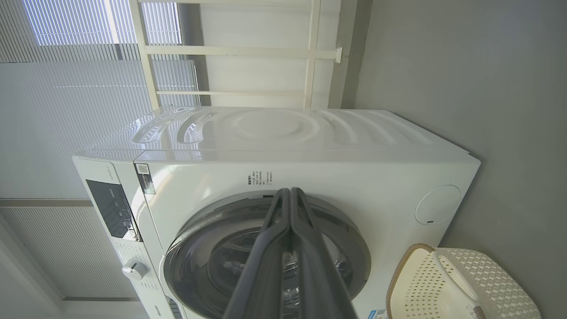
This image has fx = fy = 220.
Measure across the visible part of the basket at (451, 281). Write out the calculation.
Physical size ≈ 23.3 cm
Edge pixels: (391, 281), (514, 281)
Size in the image = 514 − 391 = 123 px
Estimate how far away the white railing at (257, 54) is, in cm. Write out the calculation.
Physical size ≈ 84.8 cm
Edge pixels: (140, 54), (341, 54)
Size in the image = 341 − 140 = 201 px
Distance = focal length × physical size / size in the image = 220 × 84.8 / 201 = 92.8 cm
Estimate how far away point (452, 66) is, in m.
0.473
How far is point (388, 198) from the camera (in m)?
0.420
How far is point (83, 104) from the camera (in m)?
1.018
